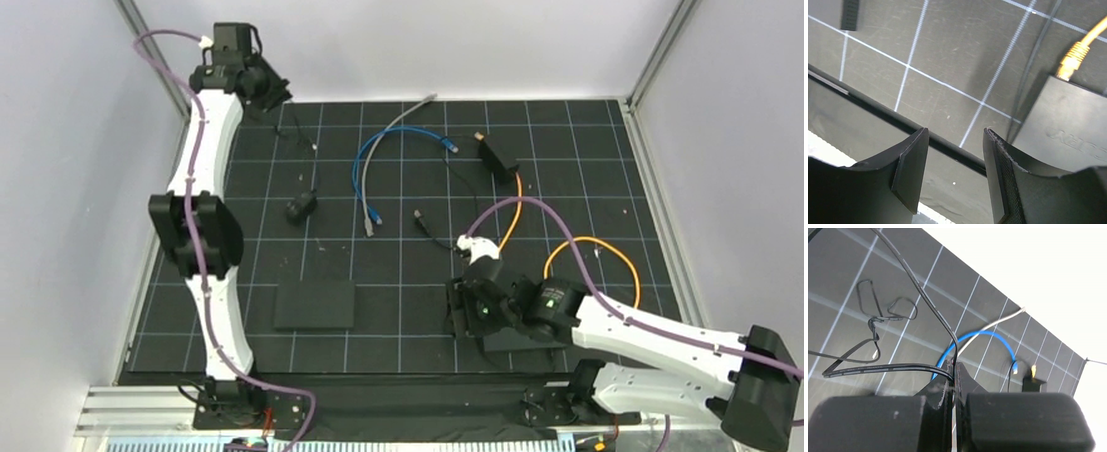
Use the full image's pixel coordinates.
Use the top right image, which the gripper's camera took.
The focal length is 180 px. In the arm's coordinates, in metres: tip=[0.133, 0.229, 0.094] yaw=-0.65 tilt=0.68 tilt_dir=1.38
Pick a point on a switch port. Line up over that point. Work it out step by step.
Switch port: at (1065, 82)
Spot straight below the gripper: (978, 109)
Offset right in the picture ≈ 0.085 m
Offset up in the picture ≈ 0.040 m
Picture right, in the arm's axes = (cos(yaw), sin(yaw)) = (cos(-0.65), sin(-0.65)) = (0.796, -0.605)
Picture up, in the arm's axes = (-sin(yaw), cos(yaw)) = (0.605, 0.796)
Move = offset right × picture right + offset up × picture up = 0.085 × (0.796, -0.605) + 0.040 × (0.605, 0.796) = (0.092, -0.020) m
New position = tip + move = (0.133, 0.229) + (0.092, -0.020) = (0.225, 0.209) m
Distance to move = √(0.092² + (-0.020)²) = 0.094 m
Already lined up (within 0.02 m)? 0.094 ≥ 0.02, so no
